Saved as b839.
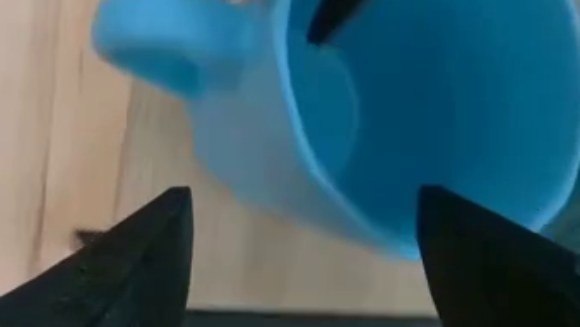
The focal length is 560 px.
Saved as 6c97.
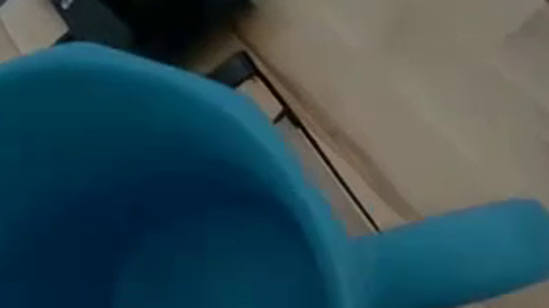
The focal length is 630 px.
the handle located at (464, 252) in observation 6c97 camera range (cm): 9.6
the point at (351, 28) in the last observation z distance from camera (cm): 40.4
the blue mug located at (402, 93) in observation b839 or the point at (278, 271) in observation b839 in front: blue mug located at (402, 93) in observation b839
